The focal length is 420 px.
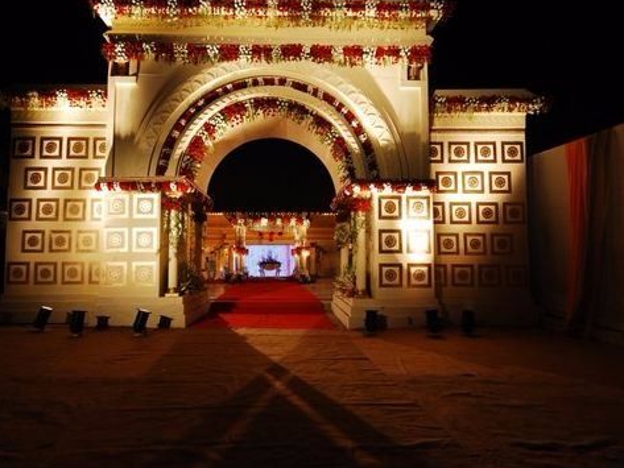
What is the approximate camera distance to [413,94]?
34.7 ft

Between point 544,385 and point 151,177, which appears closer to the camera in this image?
point 544,385

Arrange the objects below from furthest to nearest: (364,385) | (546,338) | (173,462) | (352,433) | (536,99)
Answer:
(536,99)
(546,338)
(364,385)
(352,433)
(173,462)

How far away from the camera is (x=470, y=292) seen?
35.8ft

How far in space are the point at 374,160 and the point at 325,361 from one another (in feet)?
18.6

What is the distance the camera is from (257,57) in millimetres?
10316

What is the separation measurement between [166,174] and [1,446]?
24.9ft

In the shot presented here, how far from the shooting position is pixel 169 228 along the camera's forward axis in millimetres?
10149

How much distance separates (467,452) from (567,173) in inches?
349

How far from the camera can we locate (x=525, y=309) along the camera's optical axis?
422 inches

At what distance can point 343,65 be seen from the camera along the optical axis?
1055 centimetres

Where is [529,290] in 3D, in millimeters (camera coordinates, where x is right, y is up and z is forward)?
(5562, -1461, 11037)

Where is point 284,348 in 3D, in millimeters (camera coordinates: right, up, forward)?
(-508, -2063, 7453)

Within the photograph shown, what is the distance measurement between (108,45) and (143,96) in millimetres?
1402

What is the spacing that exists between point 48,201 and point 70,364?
19.9 ft

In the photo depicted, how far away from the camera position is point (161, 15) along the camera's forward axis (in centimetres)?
1004

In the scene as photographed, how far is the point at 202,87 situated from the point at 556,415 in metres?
9.65

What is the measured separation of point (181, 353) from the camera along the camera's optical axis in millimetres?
6969

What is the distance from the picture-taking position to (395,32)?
10578mm

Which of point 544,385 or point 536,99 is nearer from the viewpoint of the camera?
point 544,385

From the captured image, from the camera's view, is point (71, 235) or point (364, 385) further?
point (71, 235)

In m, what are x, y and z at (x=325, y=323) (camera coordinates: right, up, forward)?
(0.31, -2.23, 10.36)

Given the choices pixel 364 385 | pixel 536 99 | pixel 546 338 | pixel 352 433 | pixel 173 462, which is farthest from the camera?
pixel 536 99
